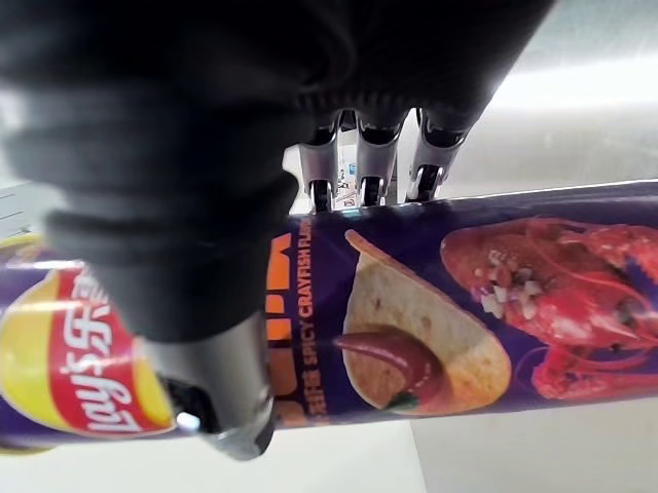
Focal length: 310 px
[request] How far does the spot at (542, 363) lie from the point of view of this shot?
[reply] 8.4 cm
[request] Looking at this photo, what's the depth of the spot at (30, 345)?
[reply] 8.7 cm
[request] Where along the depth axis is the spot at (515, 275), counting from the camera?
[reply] 8.7 cm
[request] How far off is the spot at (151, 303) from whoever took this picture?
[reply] 5.8 cm
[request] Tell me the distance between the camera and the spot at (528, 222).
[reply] 9.5 cm
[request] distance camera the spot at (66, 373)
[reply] 8.6 cm
